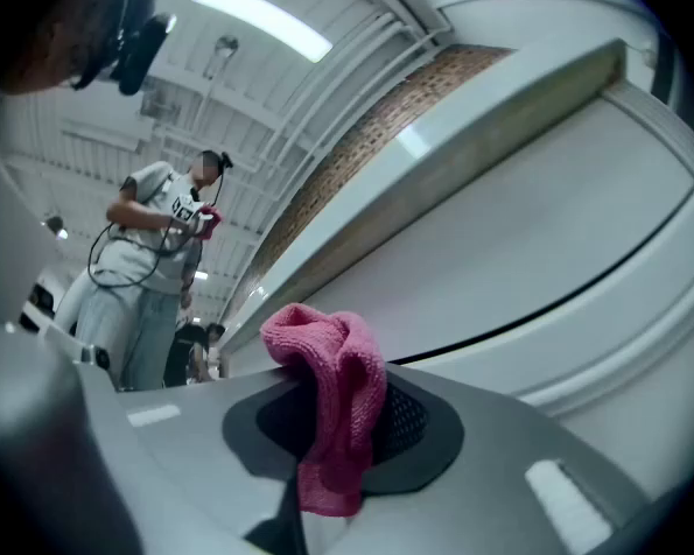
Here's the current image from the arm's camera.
Of the surface at <316, 148> and the cloth @ <341, 387>, the one sitting further away is the surface at <316, 148>.
Of the surface at <296, 353> and the surface at <377, 220>, the one sitting further away is the surface at <377, 220>.
Of the surface at <357, 177> and the surface at <497, 363>, the one sitting further away is the surface at <357, 177>.
Of the surface at <385, 323> and the surface at <303, 147>, the one sitting further away is the surface at <303, 147>.
The cloth @ <341, 387> and the surface at <385, 323> sit about 0.063 meters from each other.
From the surface at <303, 147> to the surface at <296, 353> it is 2.202 meters.
